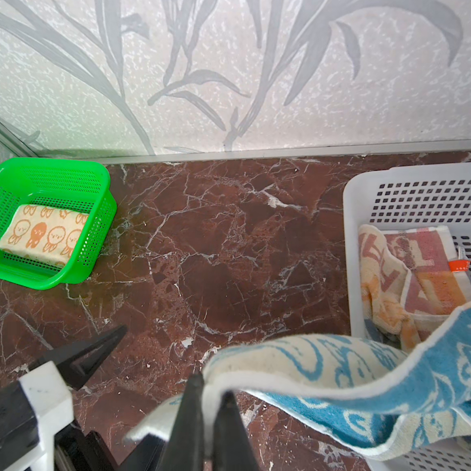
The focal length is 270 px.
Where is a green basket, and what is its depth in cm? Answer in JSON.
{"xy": [62, 183], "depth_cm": 68.8}
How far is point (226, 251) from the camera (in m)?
0.525
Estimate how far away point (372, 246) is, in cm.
39.7
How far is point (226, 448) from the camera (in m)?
0.062
